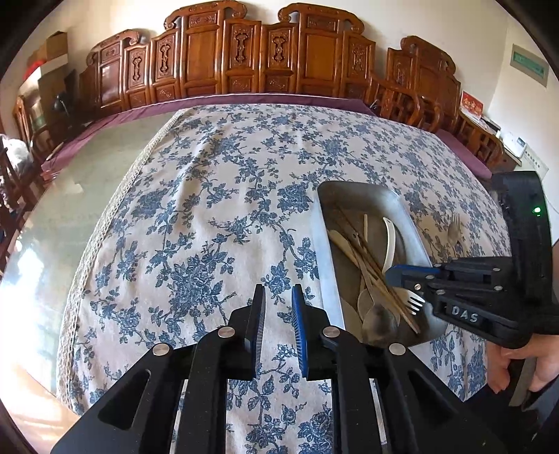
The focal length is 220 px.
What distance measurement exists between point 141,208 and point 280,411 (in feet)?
1.088

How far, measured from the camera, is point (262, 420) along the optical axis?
143 millimetres

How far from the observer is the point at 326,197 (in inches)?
10.91

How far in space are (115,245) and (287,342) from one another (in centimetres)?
26.5

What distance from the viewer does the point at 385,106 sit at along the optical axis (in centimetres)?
88.9

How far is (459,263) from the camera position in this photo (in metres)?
0.146

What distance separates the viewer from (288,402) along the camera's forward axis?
0.156 meters

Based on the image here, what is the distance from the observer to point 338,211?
11.75 inches

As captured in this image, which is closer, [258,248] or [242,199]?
[258,248]

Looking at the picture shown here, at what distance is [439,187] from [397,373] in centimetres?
50.3

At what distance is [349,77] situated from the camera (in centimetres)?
99.4

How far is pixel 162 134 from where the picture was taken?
17.37 inches

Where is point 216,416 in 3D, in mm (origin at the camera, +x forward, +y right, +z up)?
(41, -17, -48)

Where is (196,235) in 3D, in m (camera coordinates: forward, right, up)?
(0.265, -0.107, 0.002)

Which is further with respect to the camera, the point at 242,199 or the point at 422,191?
the point at 422,191

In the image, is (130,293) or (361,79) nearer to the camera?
(130,293)

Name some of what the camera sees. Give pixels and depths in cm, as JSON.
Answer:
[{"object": "fork", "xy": [454, 227], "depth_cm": 30.0}]
